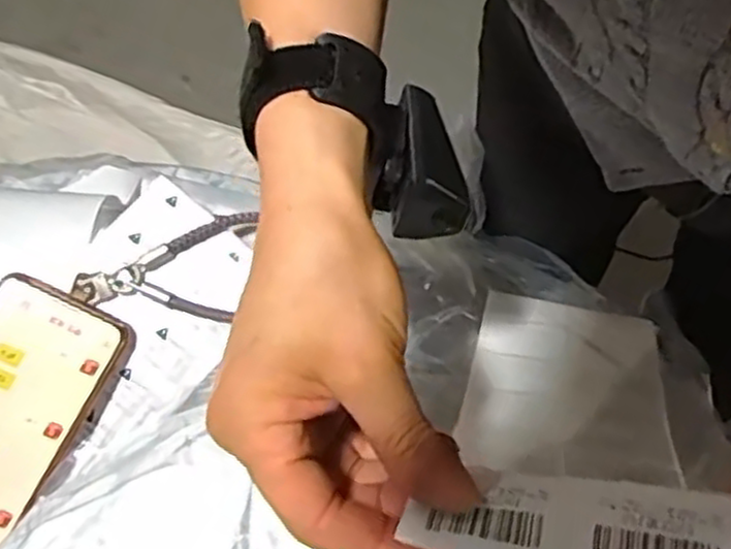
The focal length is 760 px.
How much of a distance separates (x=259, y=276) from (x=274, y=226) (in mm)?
17

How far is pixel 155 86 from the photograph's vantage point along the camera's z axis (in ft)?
4.509

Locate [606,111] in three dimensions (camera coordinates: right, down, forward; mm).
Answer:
(121, -82, 374)

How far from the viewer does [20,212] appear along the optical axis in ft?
1.574

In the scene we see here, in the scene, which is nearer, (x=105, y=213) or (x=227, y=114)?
(x=105, y=213)

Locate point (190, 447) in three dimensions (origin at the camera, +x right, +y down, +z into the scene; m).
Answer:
(-0.093, 0.093, 0.417)

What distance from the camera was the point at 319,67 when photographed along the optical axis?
27.9 cm

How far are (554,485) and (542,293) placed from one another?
0.327 m

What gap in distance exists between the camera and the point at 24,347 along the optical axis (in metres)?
0.446

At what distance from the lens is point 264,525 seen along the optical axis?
407mm

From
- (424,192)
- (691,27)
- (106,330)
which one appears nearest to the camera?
(691,27)

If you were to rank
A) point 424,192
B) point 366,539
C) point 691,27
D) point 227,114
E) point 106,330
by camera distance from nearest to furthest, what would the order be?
point 691,27 < point 366,539 < point 424,192 < point 106,330 < point 227,114

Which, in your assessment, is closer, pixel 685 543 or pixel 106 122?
pixel 685 543

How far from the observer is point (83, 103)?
1.388 m

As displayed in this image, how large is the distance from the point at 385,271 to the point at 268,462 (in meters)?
0.070

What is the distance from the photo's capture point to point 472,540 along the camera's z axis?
0.777 feet

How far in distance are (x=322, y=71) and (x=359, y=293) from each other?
0.088 metres

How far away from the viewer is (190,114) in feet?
4.378

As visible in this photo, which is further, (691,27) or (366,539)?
(366,539)

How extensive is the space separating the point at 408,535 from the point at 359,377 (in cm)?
5.3

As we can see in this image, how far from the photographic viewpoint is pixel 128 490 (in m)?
0.415

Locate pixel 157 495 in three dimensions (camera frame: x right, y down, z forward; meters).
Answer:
(-0.109, 0.117, 0.412)
